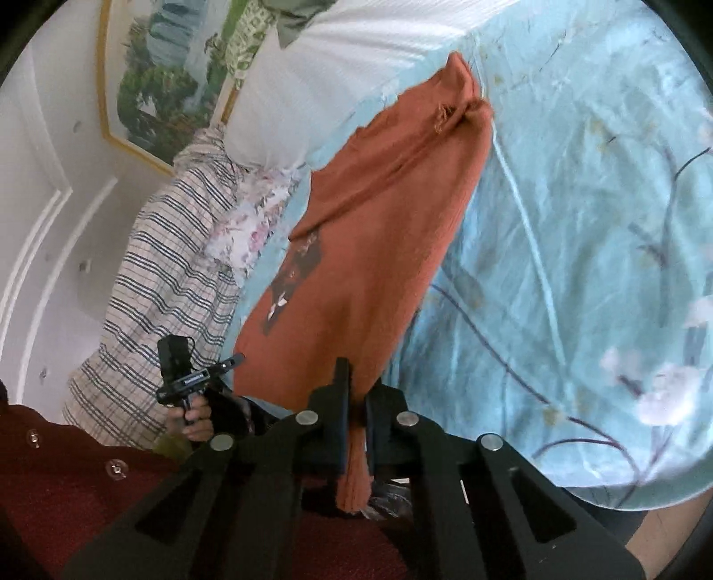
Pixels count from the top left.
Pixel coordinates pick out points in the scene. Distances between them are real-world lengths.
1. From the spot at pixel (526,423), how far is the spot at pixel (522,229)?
93 mm.
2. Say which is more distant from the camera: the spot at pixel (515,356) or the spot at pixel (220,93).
The spot at pixel (220,93).
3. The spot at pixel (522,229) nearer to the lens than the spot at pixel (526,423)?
No.
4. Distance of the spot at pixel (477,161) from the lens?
159 mm.
